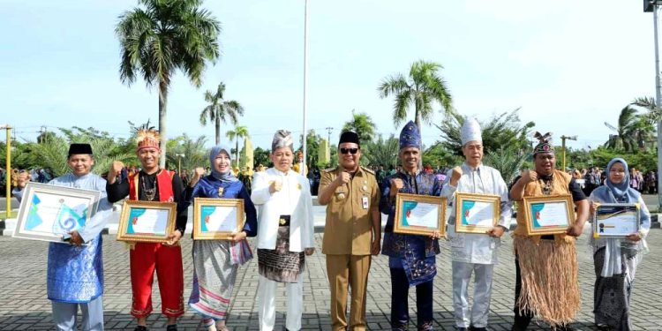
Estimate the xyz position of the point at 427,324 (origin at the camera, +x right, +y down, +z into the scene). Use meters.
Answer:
(0.88, 1.45, 4.59)

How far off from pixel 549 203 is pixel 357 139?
1839 mm

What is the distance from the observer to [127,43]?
1989 cm

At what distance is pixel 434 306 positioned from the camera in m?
5.96

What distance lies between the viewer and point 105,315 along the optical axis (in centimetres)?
554

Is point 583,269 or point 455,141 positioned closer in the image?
point 583,269

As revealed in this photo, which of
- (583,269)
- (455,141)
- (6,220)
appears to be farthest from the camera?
(455,141)

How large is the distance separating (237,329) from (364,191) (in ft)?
6.35

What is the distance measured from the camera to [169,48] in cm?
2055

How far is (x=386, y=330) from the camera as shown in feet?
16.6

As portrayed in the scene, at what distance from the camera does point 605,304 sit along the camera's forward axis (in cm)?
498

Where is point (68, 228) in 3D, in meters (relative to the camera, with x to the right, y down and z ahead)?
(-2.17, 0.52, 4.16)

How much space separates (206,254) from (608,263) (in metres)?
3.91

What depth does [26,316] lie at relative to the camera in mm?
5492

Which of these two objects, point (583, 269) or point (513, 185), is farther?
point (583, 269)

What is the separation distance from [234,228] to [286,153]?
0.84 m

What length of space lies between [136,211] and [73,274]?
715 millimetres

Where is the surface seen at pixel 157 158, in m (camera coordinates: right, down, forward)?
(-1.67, -0.07, 4.83)

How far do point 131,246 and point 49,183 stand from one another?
91 centimetres

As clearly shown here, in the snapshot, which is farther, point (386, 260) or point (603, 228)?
point (386, 260)

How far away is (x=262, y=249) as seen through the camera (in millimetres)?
4629

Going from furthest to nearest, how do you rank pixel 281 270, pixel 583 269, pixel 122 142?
pixel 122 142, pixel 583 269, pixel 281 270

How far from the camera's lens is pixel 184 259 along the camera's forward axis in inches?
351
